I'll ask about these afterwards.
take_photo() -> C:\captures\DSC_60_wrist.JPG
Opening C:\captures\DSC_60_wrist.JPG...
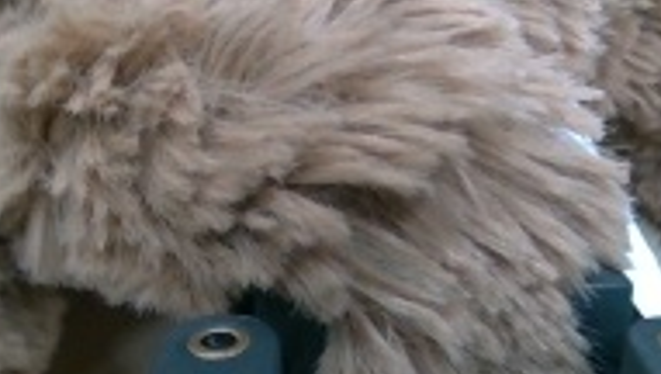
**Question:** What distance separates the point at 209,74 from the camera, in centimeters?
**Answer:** Looks like 8.7 centimeters.

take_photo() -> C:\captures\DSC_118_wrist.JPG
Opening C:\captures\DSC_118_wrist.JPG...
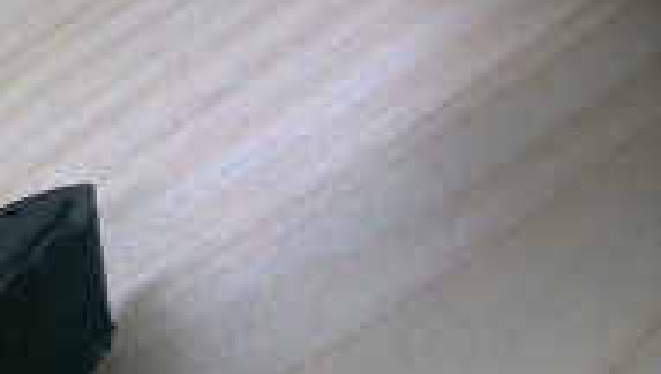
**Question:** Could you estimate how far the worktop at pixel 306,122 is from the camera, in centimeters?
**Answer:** I'd estimate 11.8 centimeters.

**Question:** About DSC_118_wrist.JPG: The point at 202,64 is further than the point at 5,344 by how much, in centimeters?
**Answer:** The point at 202,64 sits 5.7 centimeters further back.

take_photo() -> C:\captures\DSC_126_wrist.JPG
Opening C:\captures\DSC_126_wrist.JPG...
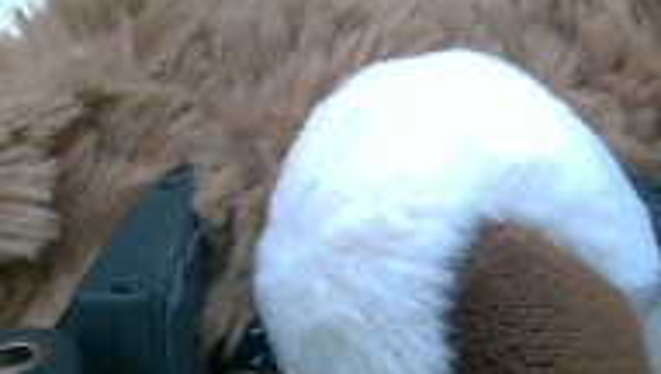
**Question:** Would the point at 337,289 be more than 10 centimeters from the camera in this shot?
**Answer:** no

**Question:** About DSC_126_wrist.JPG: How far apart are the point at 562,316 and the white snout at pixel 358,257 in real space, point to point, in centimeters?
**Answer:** Close to 2.3 centimeters.

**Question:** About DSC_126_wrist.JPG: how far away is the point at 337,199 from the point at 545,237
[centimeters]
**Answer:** About 2.4 centimeters, straight-line.

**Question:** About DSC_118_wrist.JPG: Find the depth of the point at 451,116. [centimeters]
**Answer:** I'd estimate 11.8 centimeters.

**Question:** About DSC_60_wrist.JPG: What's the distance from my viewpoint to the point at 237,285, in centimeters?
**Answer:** Its depth is about 8.6 centimeters.

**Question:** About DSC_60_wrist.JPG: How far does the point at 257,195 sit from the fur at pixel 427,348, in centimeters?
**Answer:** Estimated: 2.5 centimeters.

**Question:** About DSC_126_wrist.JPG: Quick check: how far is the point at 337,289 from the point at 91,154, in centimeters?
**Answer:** 5.8 centimeters

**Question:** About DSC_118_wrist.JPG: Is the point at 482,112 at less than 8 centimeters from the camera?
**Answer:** no

